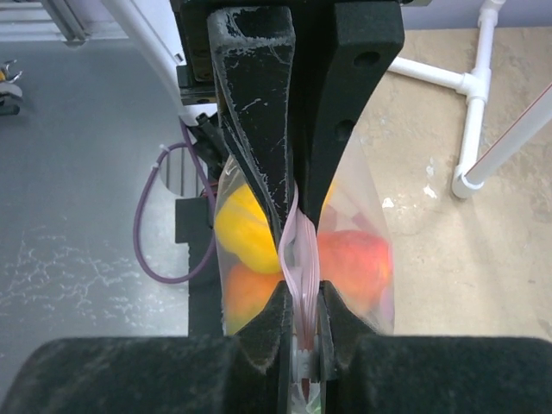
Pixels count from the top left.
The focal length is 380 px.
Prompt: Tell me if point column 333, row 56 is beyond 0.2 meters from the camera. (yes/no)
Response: No

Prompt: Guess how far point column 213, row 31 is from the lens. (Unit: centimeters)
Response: About 9.8 centimeters from the camera.

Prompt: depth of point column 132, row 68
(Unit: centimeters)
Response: Roughly 64.5 centimeters from the viewpoint.

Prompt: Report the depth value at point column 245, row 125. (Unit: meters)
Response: 0.127 meters.

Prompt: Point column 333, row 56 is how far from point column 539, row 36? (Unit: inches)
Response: approx 30.8 inches

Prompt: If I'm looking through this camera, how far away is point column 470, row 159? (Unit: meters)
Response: I'd estimate 0.542 meters.

